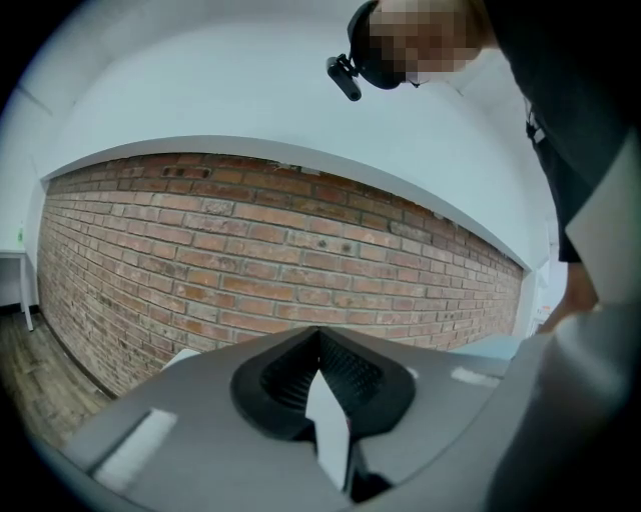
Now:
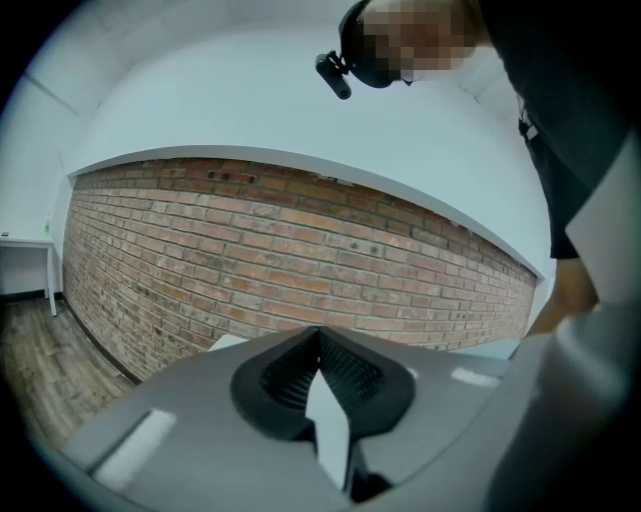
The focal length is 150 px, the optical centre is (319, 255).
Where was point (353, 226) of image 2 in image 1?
[320, 221]
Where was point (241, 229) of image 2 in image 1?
[193, 230]
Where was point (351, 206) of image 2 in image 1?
[317, 198]
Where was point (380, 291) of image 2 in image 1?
[354, 295]
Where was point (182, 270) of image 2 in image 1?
[138, 278]
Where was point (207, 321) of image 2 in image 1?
[166, 334]
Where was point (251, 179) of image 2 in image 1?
[206, 173]
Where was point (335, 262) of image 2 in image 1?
[299, 264]
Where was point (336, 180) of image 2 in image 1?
[299, 169]
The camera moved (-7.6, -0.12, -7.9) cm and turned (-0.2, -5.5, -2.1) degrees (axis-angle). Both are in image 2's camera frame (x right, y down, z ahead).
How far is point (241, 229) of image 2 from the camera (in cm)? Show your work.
Match in image 1: (193, 230)
Lens distortion: too large to triangulate
Estimated depth ≈ 51.9 cm
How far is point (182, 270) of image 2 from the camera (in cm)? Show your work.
Match in image 1: (138, 278)
Lens distortion: too large to triangulate
Estimated depth ≈ 48.8 cm
